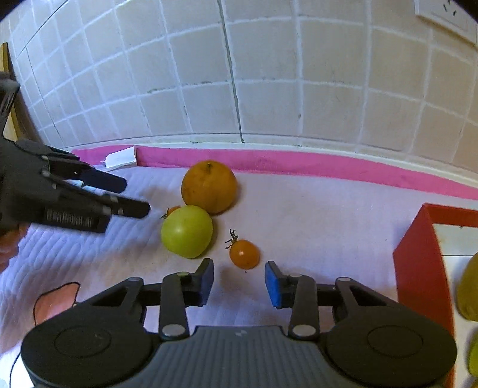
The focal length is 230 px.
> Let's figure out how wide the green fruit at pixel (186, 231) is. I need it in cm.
roughly 4.4 cm
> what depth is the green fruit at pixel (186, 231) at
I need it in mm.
Maybe 185 mm.
